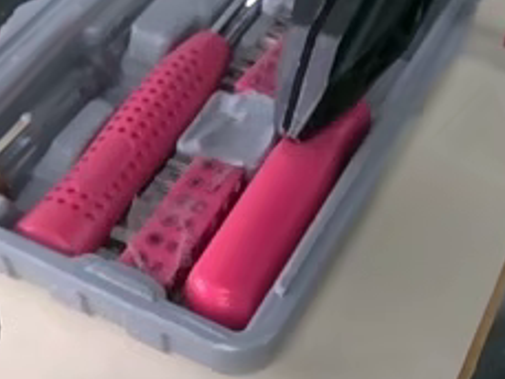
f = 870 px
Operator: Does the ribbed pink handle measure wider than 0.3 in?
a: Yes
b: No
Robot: a
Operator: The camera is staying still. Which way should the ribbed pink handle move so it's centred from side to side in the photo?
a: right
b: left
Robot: a
